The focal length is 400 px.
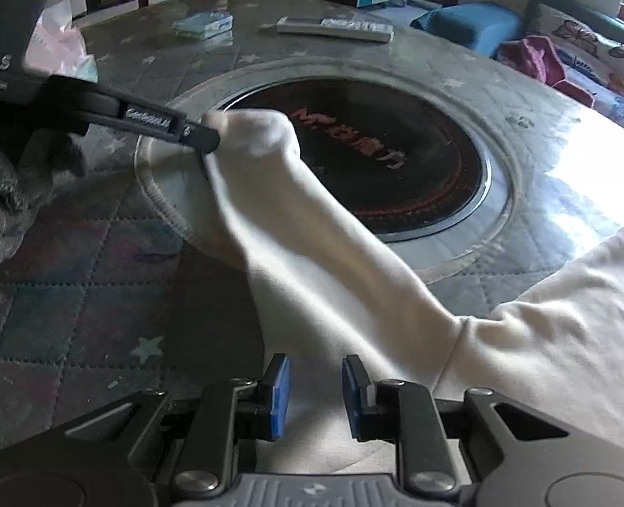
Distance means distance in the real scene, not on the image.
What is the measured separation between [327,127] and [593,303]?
0.253 metres

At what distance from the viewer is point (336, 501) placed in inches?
2.06

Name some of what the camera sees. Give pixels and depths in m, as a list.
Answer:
- round black hob [423,163]: 0.313 m

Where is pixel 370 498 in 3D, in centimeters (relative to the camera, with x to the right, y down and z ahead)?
(0.9, 3.7, 5.2)

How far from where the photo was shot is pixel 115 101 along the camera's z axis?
0.180 m

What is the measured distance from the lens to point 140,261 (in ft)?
0.750

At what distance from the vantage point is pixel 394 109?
1.214ft

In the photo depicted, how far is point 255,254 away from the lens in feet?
0.728

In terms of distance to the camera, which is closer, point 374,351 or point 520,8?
point 374,351

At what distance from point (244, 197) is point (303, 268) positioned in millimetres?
73

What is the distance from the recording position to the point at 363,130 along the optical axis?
0.340m

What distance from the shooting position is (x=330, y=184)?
0.286 m

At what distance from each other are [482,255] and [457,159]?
0.112m

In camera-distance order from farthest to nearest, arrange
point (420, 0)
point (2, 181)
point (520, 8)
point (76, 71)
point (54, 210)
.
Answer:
point (420, 0)
point (520, 8)
point (76, 71)
point (54, 210)
point (2, 181)

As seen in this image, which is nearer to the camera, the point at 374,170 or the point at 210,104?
the point at 374,170

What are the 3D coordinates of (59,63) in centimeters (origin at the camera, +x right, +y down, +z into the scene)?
(-25.0, -19.0, 30.9)

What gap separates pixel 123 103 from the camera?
186 mm

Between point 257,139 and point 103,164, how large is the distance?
13.1cm
